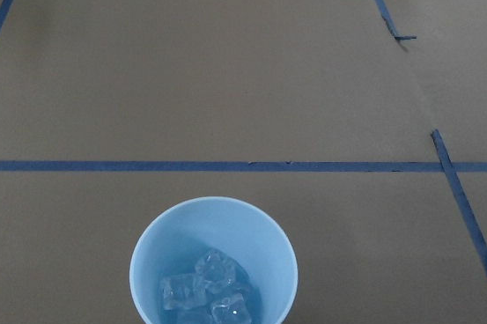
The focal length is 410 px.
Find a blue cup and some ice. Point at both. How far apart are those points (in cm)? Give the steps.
Blue cup: at (228, 224), depth ≈ 22.4 cm
Ice: at (232, 318), depth ≈ 23.0 cm
Difference in the image plane ≈ 5.3 cm
Depth difference = 23.0 - 22.4 = 0.6 cm
Straight-line distance = sqrt(difference in the image plane^2 + depth difference^2) = sqrt(5.3^2 + 0.6^2) = 5.3 cm
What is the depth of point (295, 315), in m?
0.264
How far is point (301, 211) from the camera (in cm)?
30.6
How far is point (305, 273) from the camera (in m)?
0.280
